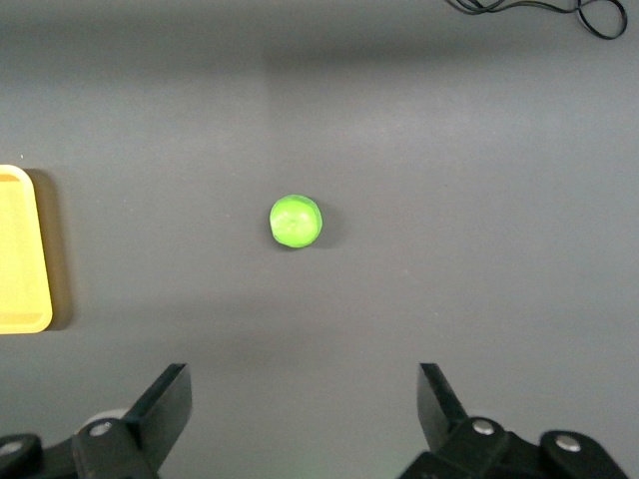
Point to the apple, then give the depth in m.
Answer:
(296, 220), 0.534 m

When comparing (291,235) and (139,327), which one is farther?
(139,327)

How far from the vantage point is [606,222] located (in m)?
0.584

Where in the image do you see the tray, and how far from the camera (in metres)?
(19, 250), 0.617 metres

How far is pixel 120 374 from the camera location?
644 millimetres

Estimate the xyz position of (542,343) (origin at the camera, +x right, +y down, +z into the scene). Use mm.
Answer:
(354, 165, 616)

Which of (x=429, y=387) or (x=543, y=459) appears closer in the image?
(x=543, y=459)

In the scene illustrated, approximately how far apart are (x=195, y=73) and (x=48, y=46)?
0.729 feet

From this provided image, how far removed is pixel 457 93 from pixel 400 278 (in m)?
0.289

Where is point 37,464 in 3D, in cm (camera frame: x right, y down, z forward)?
(-7.4, 5.8, 10.0)

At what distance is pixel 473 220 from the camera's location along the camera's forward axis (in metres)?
0.589

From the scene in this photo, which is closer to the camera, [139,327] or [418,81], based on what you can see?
[418,81]

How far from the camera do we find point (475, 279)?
0.603 metres

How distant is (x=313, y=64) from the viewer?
56.1cm

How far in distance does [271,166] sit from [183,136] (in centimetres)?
14.0

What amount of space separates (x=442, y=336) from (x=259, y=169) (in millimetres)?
392

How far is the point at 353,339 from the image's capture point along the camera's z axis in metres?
0.624

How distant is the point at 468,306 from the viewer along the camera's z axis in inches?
24.01

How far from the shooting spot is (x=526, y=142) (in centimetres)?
57.0
